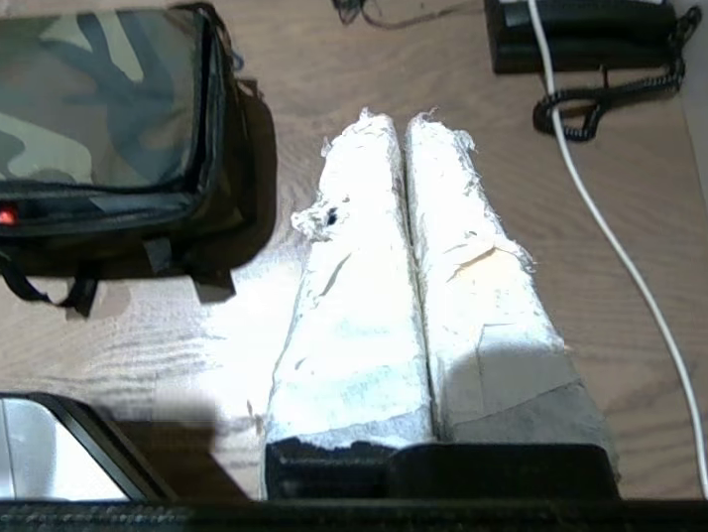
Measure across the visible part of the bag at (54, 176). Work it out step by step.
Real size ≈ 30.2 cm
Edges: (41, 18), (66, 307)
Size in pixels = √((66 − 41)² + (307 − 18)²) = 290 px
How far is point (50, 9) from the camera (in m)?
0.828
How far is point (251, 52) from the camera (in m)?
0.793
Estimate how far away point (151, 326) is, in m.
0.684
